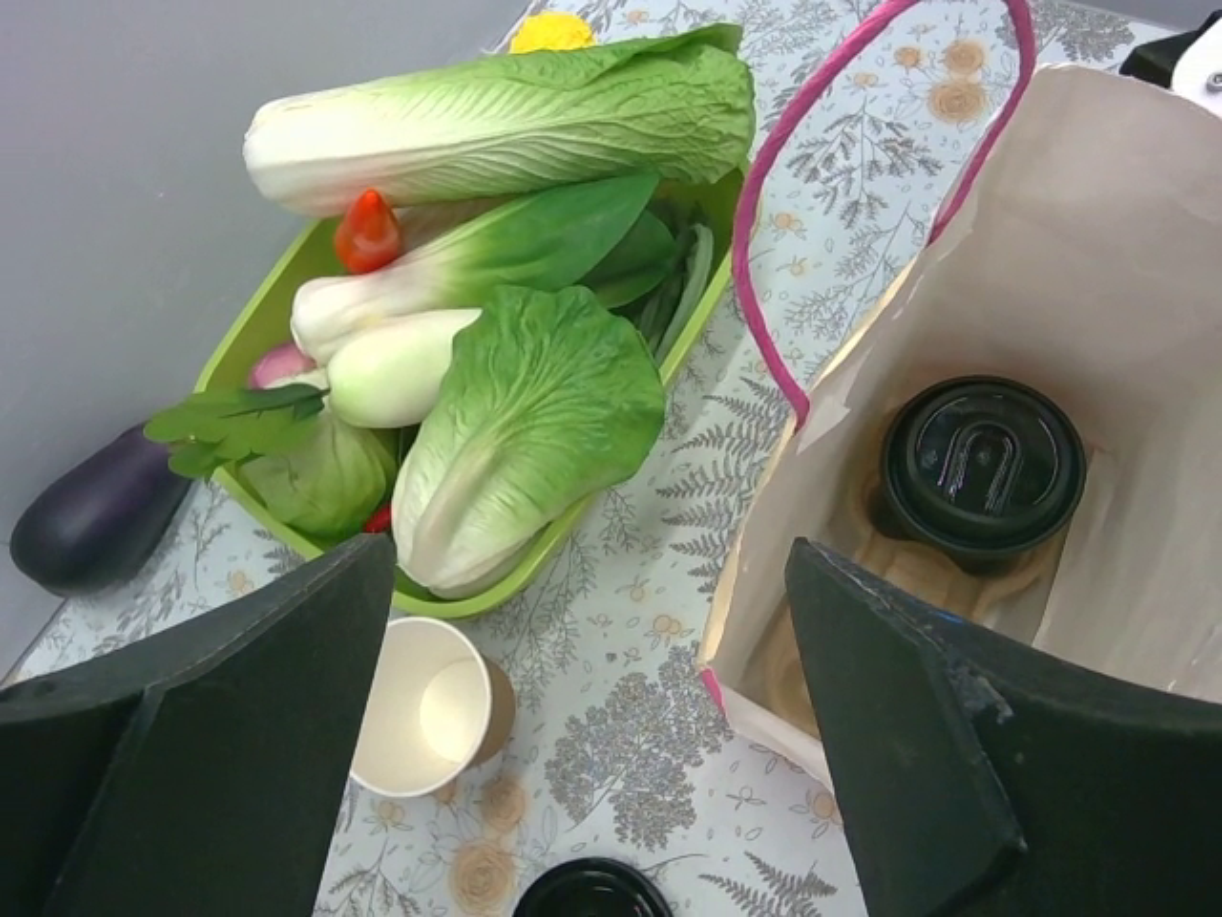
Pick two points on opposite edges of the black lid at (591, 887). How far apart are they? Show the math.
True size ≈ 6.5 cm
Endpoints: (531, 887), (655, 887)
Size in the image = 655 − 531 = 124 px
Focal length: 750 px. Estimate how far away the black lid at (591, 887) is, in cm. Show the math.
Depth = focal length × true size ÷ size in the image = 750 × 6.5 ÷ 124 = 39.3 cm
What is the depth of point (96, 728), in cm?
6.3
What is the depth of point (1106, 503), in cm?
36.3
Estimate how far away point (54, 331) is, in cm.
47.6
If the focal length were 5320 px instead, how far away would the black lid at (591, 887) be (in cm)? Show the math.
Depth = focal length × true size ÷ size in the image = 5320 × 6.5 ÷ 124 = 278.9 cm
